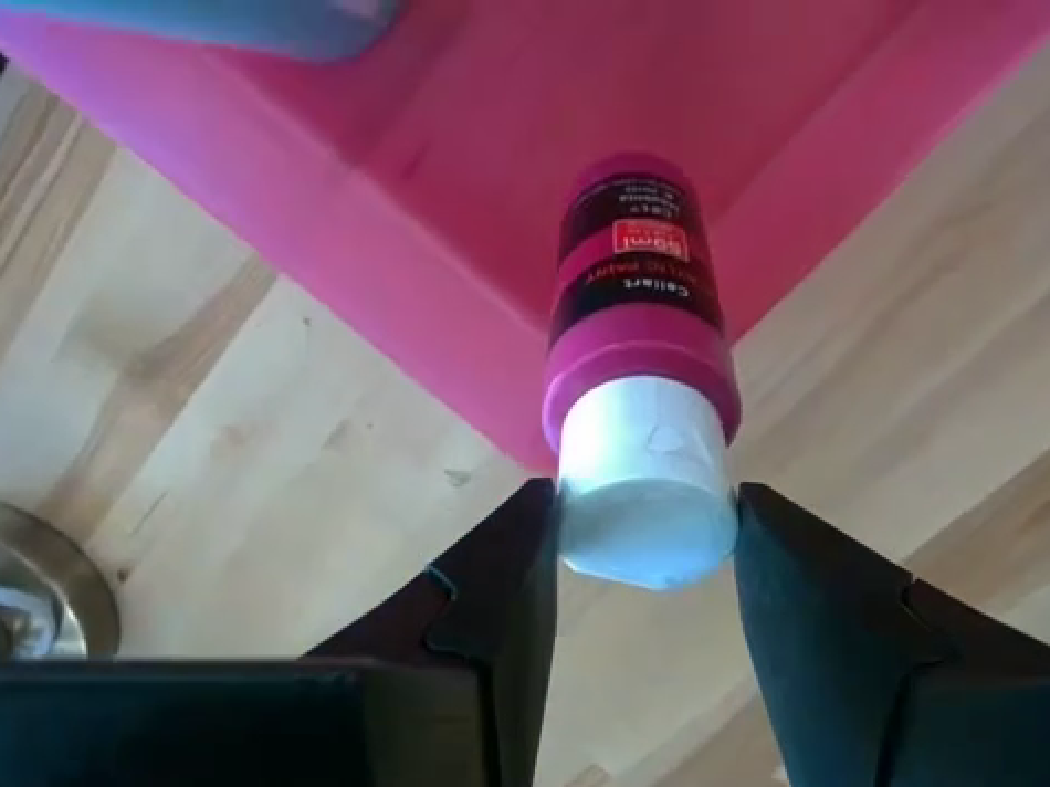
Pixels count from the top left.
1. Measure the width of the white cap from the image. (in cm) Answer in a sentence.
The white cap is approximately 2.4 centimetres in width.
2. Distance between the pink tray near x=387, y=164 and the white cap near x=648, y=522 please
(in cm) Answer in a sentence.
The direct distance between the pink tray near x=387, y=164 and the white cap near x=648, y=522 works out to 15.5 centimetres.
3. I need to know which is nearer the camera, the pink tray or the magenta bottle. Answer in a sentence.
The pink tray and the magenta bottle differ in depth, and the closer of them is the magenta bottle.
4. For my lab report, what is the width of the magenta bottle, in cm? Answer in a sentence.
The width of the magenta bottle is 3.0 centimetres.
